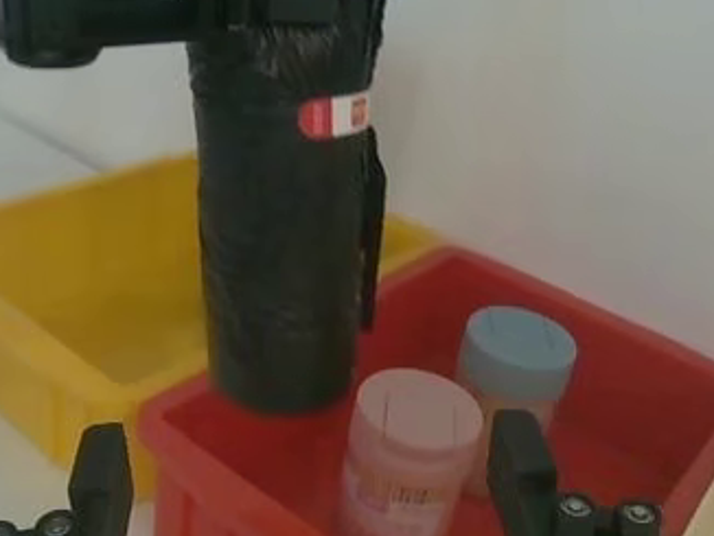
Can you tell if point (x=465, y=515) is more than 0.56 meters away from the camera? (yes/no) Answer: No.
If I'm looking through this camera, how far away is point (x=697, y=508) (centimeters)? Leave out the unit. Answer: 32.3
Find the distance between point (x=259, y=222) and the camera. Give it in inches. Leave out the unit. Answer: 9.0
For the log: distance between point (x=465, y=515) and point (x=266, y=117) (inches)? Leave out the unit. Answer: 9.7
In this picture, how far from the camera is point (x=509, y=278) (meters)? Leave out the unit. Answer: 0.465
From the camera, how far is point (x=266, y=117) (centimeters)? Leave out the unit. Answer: 21.6
